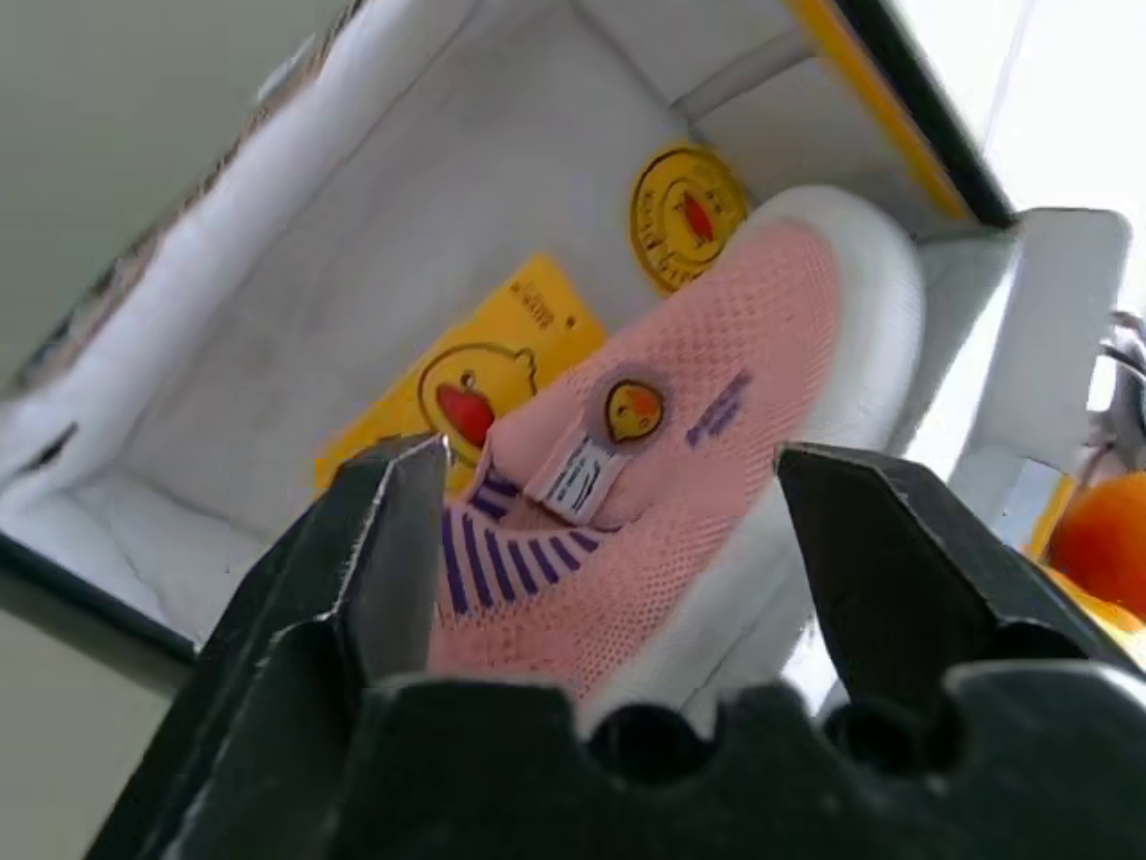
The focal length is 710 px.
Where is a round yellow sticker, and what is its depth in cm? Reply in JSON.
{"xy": [686, 210], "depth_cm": 19.2}
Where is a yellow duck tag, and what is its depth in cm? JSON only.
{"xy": [534, 330], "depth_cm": 18.2}
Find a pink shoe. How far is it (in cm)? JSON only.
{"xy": [611, 491], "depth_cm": 16.7}
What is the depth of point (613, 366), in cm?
16.8
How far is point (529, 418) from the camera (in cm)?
16.6
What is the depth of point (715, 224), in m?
0.195
